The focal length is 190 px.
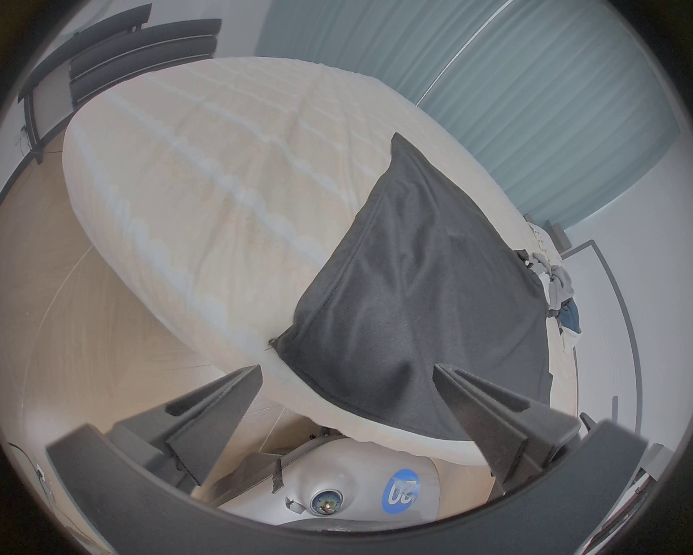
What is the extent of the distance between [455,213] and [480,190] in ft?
1.289

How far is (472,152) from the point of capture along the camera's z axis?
1.110m

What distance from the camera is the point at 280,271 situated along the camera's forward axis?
0.119 meters

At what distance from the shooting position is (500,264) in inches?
11.72

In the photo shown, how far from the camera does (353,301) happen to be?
0.410ft

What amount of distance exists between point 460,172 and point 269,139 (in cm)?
54.9

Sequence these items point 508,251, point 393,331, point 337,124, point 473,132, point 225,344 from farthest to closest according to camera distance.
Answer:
point 473,132, point 508,251, point 337,124, point 393,331, point 225,344

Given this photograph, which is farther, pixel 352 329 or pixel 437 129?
pixel 437 129

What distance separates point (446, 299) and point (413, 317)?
5.4 cm

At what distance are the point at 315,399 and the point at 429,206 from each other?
9.80 inches

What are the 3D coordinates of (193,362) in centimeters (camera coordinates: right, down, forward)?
(-37.2, 20.7, 35.4)

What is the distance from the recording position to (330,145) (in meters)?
0.203

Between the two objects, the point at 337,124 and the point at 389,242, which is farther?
the point at 337,124

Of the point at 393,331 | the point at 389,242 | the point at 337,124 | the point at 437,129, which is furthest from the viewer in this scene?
the point at 437,129

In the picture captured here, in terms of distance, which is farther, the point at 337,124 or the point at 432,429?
the point at 337,124

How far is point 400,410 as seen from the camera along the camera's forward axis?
111 millimetres

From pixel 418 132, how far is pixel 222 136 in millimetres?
534

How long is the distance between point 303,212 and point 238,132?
12.4 cm

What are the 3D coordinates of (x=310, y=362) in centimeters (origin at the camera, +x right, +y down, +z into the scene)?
(-2.1, 4.9, 10.2)

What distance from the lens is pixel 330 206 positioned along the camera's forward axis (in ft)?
0.529

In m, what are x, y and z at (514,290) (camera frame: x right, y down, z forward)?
(0.335, 0.026, 0.293)

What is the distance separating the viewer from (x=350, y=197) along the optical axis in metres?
0.178

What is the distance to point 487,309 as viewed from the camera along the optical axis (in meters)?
0.208
